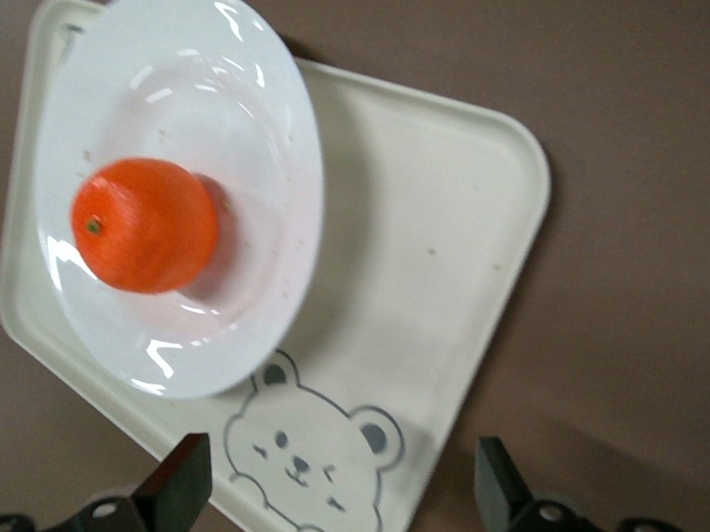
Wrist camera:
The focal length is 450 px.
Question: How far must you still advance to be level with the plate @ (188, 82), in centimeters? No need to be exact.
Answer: Around 12 cm to go.

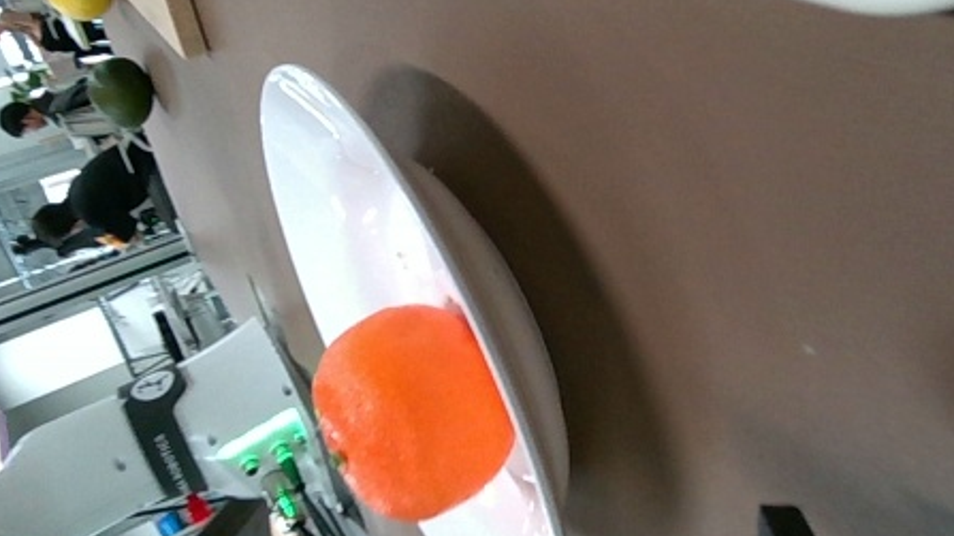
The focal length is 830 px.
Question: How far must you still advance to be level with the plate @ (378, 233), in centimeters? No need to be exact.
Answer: Around 17 cm to go.

